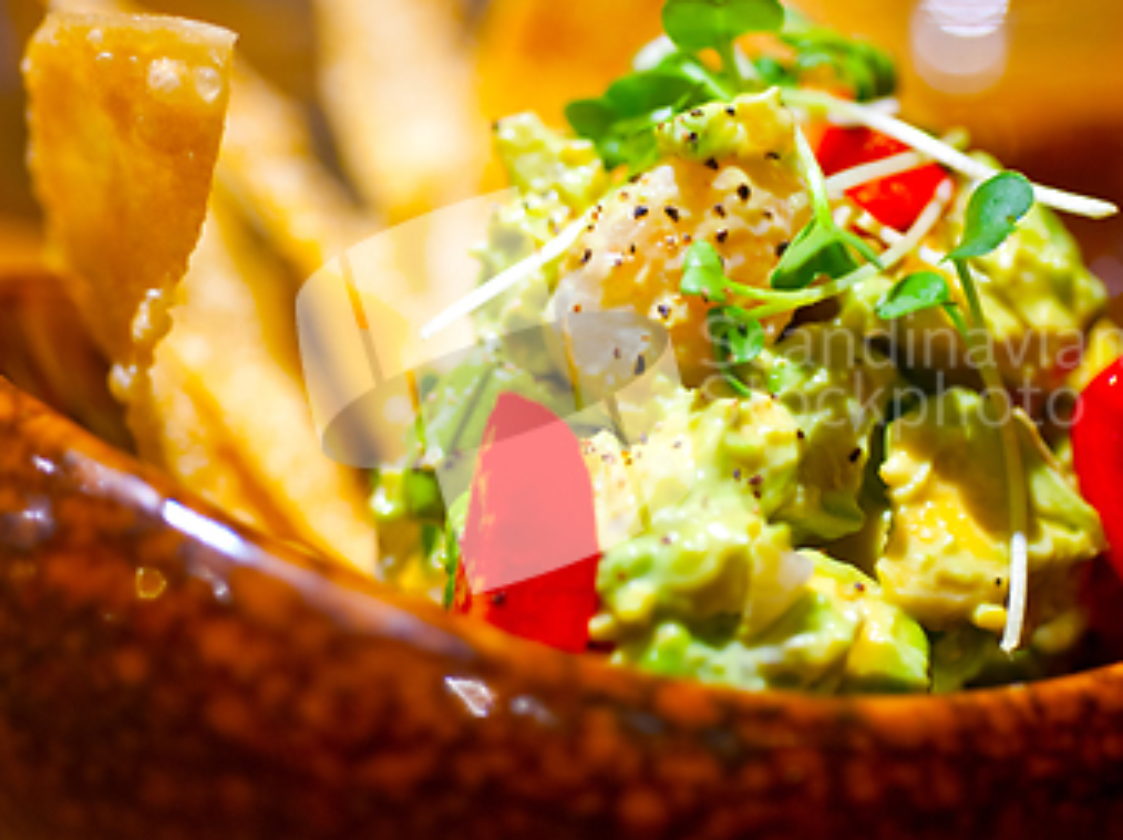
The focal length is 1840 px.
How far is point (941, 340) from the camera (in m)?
0.203
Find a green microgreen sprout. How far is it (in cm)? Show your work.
Position in the image: (702, 81)
Edges: (566, 114), (872, 44)
Apparent size = √((872 − 566)² + (114 − 44)²) = 314 px
True size ≈ 3.8 cm
Distance = focal length × true size ÷ apparent size = 1840 × 3.8 ÷ 314 = 22.3 cm
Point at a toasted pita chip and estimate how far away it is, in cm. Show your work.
Position in the image: (124, 170)
Edges: (124, 14), (137, 439)
Apparent size = √((137 − 124)² + (439 − 14)²) = 425 px
True size ≈ 4.7 cm
Distance = focal length × true size ÷ apparent size = 1840 × 4.7 ÷ 425 = 20.3 cm
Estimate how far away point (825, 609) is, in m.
0.182
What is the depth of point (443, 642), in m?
0.154
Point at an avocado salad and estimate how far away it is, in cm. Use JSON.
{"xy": [772, 383], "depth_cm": 19.5}
